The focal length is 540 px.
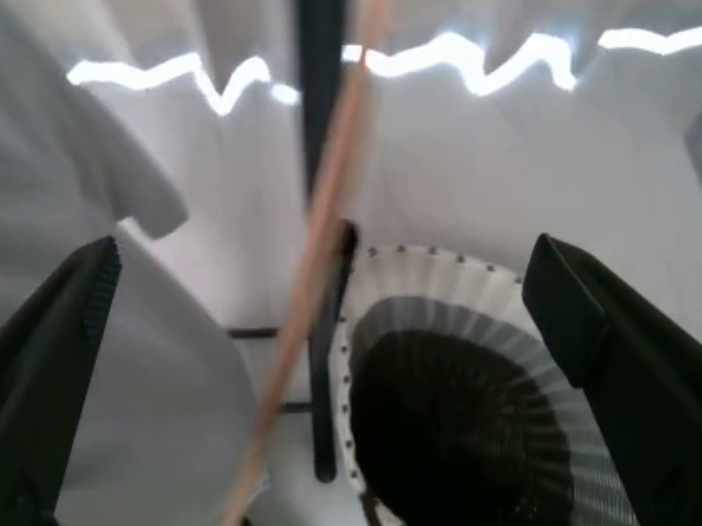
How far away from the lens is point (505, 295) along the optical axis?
751 mm

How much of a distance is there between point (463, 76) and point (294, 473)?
3.132ft

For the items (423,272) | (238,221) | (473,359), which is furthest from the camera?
(238,221)

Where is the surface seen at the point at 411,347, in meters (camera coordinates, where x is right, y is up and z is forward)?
(0.101, -0.144, 0.940)

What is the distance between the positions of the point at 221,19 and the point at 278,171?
1.060 ft

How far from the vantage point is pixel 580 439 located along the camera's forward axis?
843mm

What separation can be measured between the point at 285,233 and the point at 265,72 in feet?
1.274

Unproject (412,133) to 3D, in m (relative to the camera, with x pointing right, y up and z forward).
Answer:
(0.138, 0.294, 1.255)

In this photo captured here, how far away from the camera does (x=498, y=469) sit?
91.6cm

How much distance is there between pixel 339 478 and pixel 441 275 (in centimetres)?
46.9

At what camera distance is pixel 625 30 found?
1.317 meters

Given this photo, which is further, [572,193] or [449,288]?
[572,193]

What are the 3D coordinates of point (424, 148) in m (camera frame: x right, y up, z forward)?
(0.163, 0.257, 1.247)

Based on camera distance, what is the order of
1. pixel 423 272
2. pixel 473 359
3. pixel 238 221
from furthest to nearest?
pixel 238 221, pixel 473 359, pixel 423 272

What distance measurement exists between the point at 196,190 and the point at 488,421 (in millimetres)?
728

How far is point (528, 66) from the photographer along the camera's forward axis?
1.325m

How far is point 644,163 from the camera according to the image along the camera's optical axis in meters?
1.269

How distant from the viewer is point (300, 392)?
1019 millimetres

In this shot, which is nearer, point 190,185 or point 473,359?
point 473,359

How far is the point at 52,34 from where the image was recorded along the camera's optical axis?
1.027 meters

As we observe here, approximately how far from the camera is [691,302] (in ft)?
3.834

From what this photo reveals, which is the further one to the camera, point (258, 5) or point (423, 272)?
point (258, 5)

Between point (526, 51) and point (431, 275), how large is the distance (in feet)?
2.665
